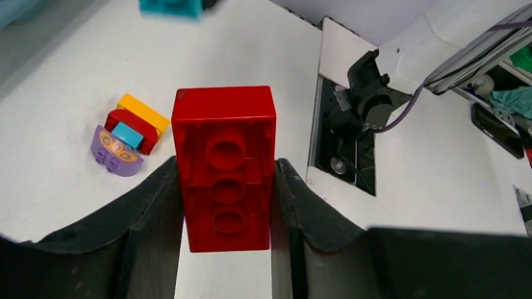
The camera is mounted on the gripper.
Q: How wide is the red rectangular plastic brick @ [223, 125], so I know how far to open the claw?
[A] 5.5 cm
[B] 3.0 cm
A: B
Q: I'm trying to figure out if the red rectangular plastic brick @ [223, 125] or the yellow brick @ [127, 103] is closer to the camera. Which?
[A] the yellow brick
[B] the red rectangular plastic brick
A: B
